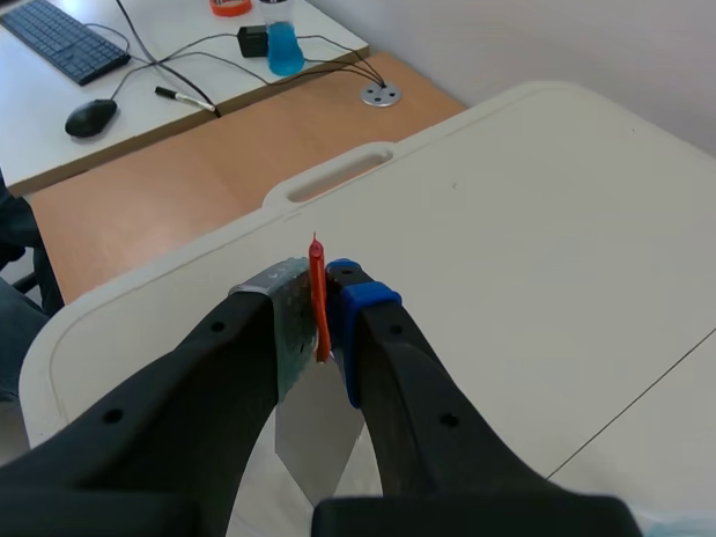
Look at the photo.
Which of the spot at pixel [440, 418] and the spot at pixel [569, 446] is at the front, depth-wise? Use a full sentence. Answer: In the depth comparison of the spot at pixel [440, 418] and the spot at pixel [569, 446], the closer one is the spot at pixel [440, 418].
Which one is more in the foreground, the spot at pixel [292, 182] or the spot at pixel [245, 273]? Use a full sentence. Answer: Between the spot at pixel [292, 182] and the spot at pixel [245, 273], the lens is nearest to the spot at pixel [245, 273].
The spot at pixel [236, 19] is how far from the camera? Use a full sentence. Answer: The spot at pixel [236, 19] is at a depth of 98.1 cm.
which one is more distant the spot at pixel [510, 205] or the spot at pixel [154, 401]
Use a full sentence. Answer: For the spot at pixel [510, 205] versus the spot at pixel [154, 401], the deeper object is the spot at pixel [510, 205].
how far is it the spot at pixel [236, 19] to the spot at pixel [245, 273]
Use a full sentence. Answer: Measured in 3D, the distance from the spot at pixel [236, 19] to the spot at pixel [245, 273] is 87.0 cm.
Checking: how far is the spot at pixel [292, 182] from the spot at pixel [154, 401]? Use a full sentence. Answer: Measured point to point, the spot at pixel [292, 182] and the spot at pixel [154, 401] are 34.1 cm apart.
